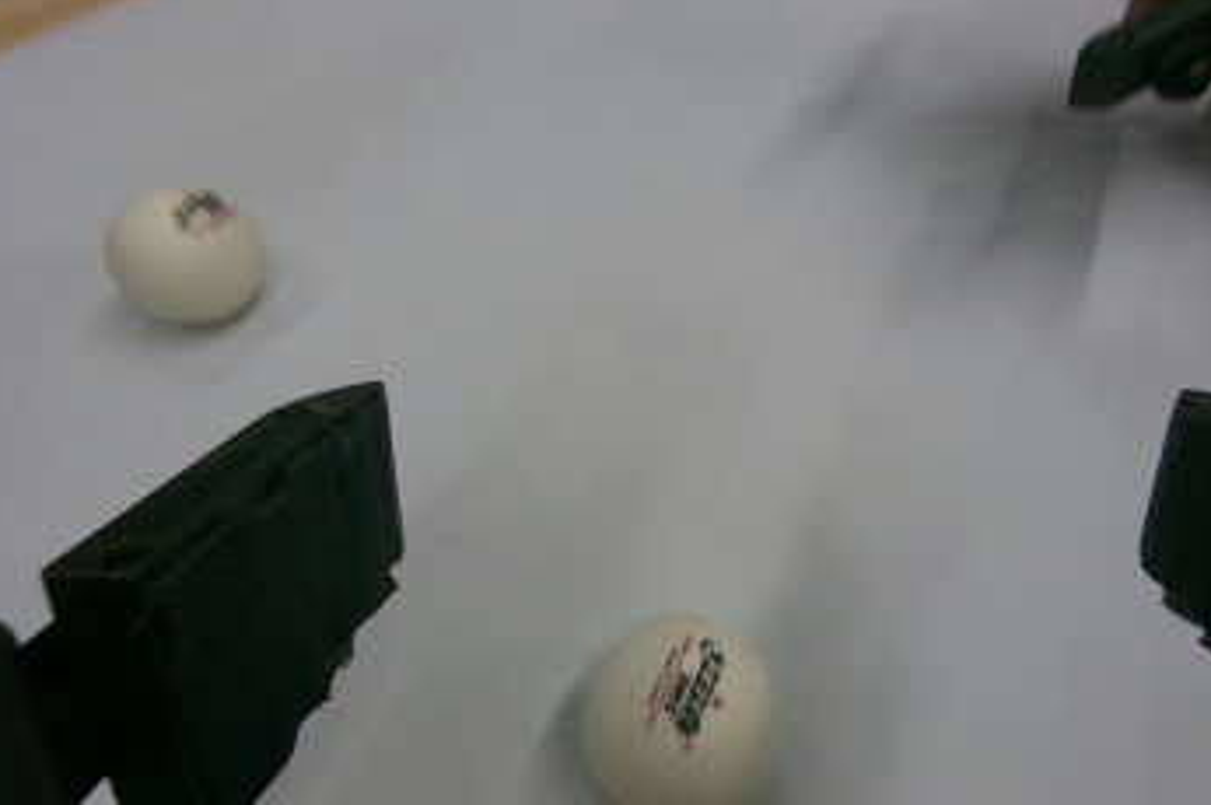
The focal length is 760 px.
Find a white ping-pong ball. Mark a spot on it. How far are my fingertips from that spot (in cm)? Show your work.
Where the fingertips would meet: at (768, 429), depth ≈ 11.2 cm
White ping-pong ball: at (680, 726), depth ≈ 13.6 cm
Forward = object depth - fingertip depth = 13.6 - 11.2 = 2.4 cm
Right of the fingertips ≈ -1.3 cm
Down from the fingertips ≈ 5.5 cm
Distance = sqrt(forward^2 + right^2 + down^2) = sqrt(2.4^2 + (-1.3)^2 + 5.5^2) = 6.1 cm
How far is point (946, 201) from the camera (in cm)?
29.7
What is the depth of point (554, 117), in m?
0.315
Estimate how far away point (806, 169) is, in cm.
30.5
